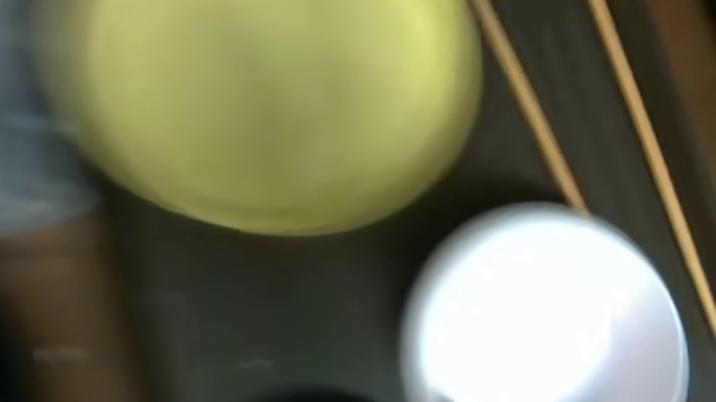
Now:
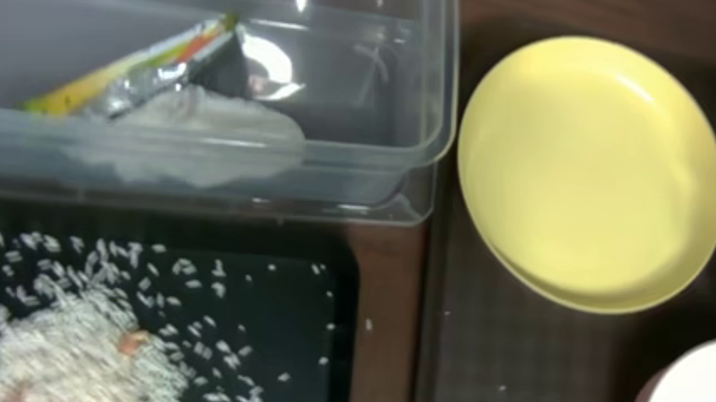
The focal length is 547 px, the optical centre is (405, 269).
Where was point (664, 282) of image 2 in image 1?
[425, 152]
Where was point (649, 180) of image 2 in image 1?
[375, 30]
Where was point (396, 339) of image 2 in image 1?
[106, 355]
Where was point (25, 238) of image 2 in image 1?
out of view
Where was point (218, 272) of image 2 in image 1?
out of view
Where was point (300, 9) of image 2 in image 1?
out of view
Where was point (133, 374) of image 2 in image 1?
out of view
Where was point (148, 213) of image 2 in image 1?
out of view
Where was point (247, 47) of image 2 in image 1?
out of view
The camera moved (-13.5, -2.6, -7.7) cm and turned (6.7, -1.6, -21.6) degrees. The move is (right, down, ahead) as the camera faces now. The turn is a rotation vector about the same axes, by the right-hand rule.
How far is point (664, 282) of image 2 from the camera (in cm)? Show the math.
Same point in image 1: (425, 152)
Lens distortion: small
Corrected for the turn = (425, 152) rotated by (-6.7, 1.6, 21.6) degrees = (469, 234)
Disparity in x = 469 - 664 = -195 px
Pixels from centre = 469 - 405 = 64 px
Depth = (focal length * move right - pixels from centre * move ahead) / disparity = (547 * (-13.5) - 64 * (-7.7)) / (-195) = (-7384.5 - (-492.8)) / (-195) = -6891.7 / (-195) = 35.3 cm
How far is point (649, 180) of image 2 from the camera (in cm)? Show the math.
Same point in image 1: (375, 30)
Lens distortion: small
Corrected for the turn = (375, 30) rotated by (-6.7, 1.6, 21.6) degrees = (466, 109)
Disparity in x = 466 - 649 = -183 px
Pixels from centre = 466 - 405 = 61 px
Depth = (focal length * move right - pixels from centre * move ahead) / disparity = (547 * (-13.5) - 61 * (-7.7)) / (-183) = (-7384.5 - (-469.7)) / (-183) = -6914.8 / (-183) = 37.8 cm
